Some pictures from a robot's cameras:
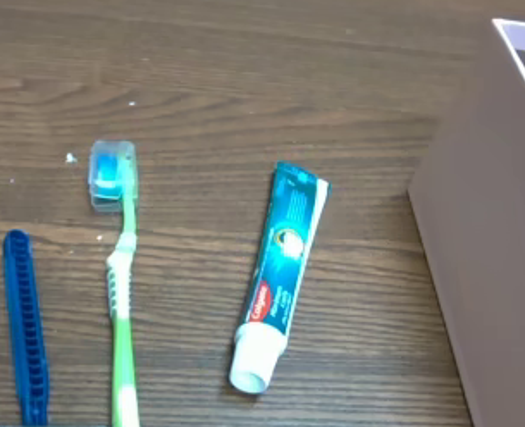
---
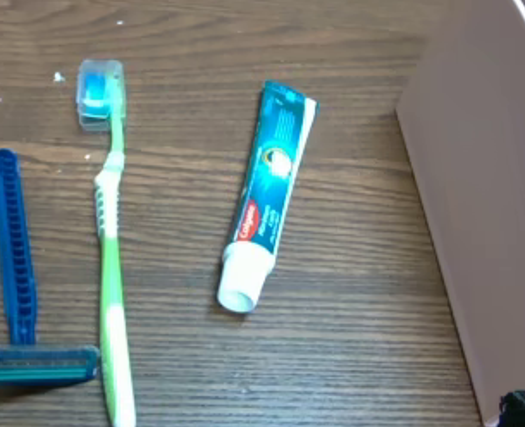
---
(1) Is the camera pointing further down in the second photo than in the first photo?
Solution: Yes
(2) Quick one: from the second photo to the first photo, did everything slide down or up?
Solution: Down
